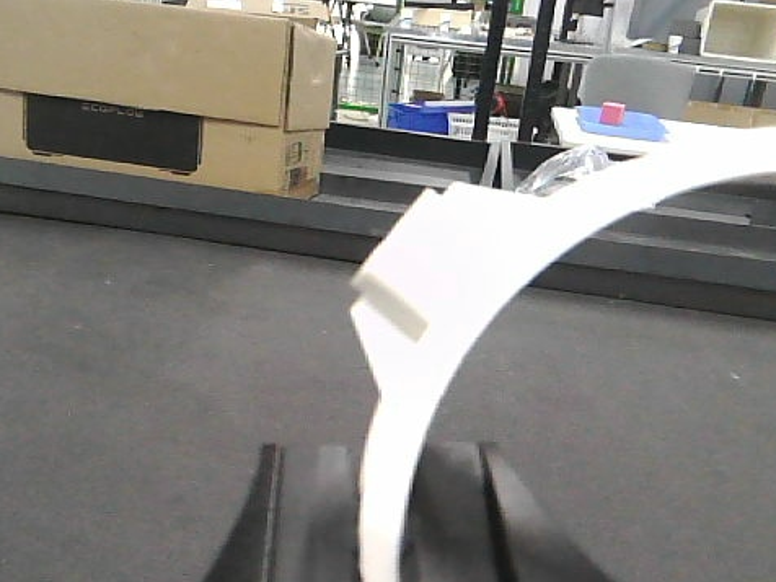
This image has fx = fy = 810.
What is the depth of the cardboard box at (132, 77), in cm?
101.7
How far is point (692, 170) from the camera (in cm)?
9.9
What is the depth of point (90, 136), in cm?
105.6
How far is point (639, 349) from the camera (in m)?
0.878
